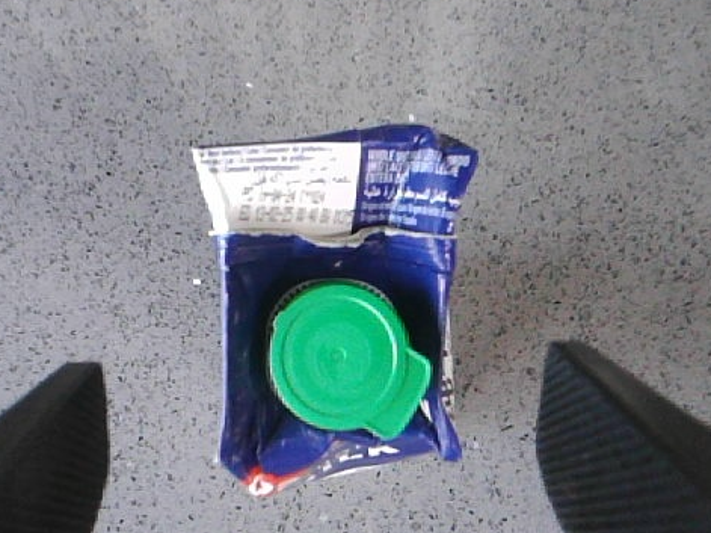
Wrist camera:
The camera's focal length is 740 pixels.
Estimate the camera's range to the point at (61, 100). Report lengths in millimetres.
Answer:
386 millimetres
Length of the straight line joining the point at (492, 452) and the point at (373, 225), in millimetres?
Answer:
210 millimetres
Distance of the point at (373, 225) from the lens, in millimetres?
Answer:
177 millimetres
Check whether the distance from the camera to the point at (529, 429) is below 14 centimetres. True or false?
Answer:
False
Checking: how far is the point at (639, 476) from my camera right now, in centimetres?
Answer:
8.6 centimetres
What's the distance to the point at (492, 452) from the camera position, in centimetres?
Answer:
35.4 centimetres
